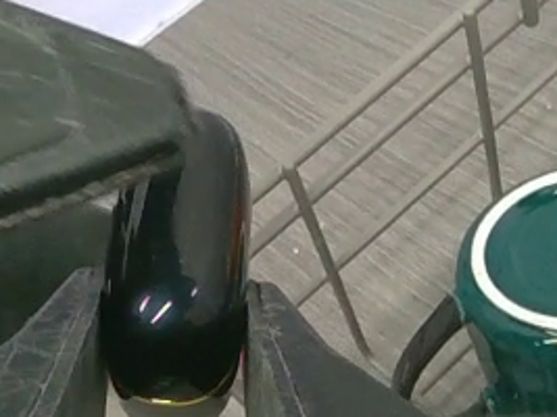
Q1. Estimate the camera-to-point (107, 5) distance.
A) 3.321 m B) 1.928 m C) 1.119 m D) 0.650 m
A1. D) 0.650 m

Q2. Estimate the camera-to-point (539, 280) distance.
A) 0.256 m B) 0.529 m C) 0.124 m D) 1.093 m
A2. A) 0.256 m

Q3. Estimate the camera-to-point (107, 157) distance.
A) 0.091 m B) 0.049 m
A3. A) 0.091 m

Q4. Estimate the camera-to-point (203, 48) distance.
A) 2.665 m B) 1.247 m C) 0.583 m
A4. C) 0.583 m

